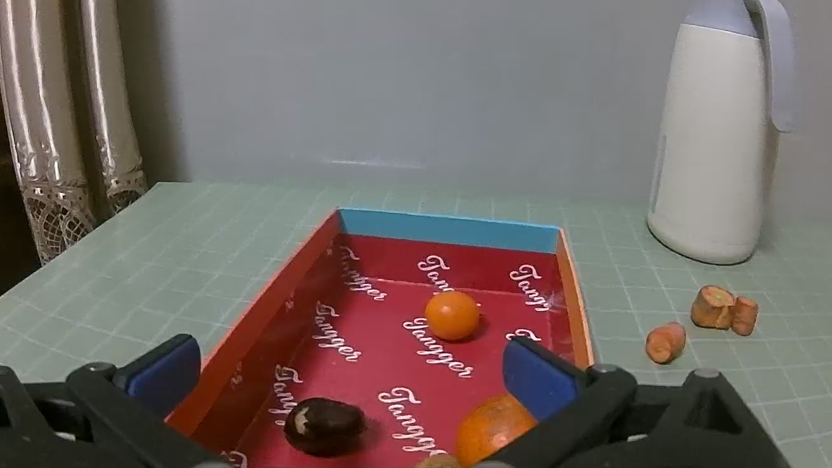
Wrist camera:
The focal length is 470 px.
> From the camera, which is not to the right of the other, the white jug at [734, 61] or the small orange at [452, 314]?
the small orange
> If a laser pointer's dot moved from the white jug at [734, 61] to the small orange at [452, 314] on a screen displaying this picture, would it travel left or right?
left
